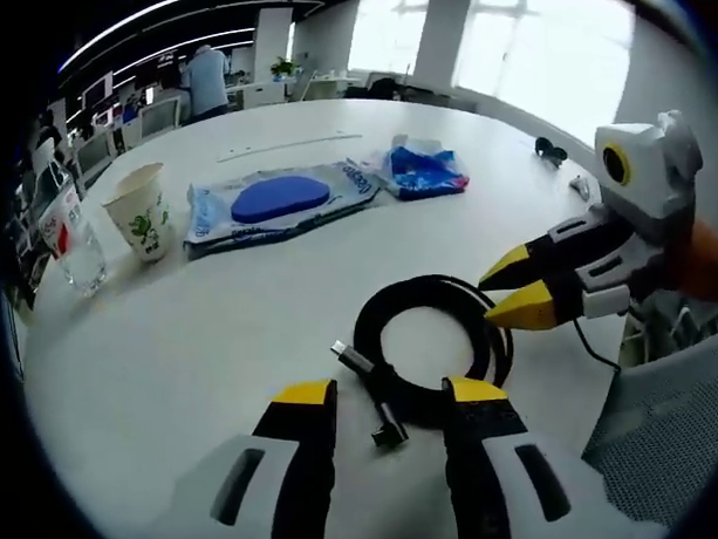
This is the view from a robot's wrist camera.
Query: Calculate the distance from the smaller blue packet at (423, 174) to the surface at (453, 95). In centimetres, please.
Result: 260.3 centimetres
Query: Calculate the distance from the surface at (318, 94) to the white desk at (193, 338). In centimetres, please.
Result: 332.2 centimetres
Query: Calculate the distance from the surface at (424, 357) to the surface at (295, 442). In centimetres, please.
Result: 10.6 centimetres
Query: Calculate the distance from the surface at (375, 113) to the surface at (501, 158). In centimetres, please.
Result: 42.1 centimetres
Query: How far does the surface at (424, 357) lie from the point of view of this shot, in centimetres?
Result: 15.0 centimetres
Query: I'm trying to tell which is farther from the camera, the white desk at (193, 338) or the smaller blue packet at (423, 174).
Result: The smaller blue packet
